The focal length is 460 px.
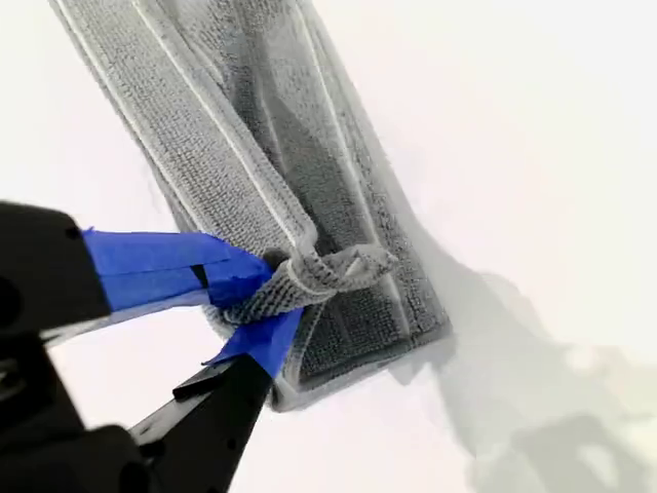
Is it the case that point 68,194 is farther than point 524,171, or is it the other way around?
point 68,194

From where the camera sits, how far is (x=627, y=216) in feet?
0.470

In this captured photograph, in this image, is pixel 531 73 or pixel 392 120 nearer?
pixel 531 73

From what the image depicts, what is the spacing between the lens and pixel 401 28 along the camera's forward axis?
178 mm

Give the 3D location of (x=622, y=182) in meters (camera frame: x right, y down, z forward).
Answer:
(0.089, -0.019, 0.142)

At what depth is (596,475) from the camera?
0.537 ft

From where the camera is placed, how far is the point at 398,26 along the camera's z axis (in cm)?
17.8

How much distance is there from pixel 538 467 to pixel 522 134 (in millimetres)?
124

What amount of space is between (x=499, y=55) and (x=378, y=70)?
0.159 feet

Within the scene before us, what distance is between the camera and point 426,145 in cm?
18.1

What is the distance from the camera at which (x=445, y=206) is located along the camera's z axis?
18.1 centimetres

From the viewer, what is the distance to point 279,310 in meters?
0.132

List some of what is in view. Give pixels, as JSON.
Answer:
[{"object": "towel", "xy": [227, 144]}]

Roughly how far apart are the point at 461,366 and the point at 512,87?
0.108 metres

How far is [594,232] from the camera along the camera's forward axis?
0.491ft

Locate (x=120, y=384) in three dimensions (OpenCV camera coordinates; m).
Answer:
(-0.149, 0.098, 0.329)
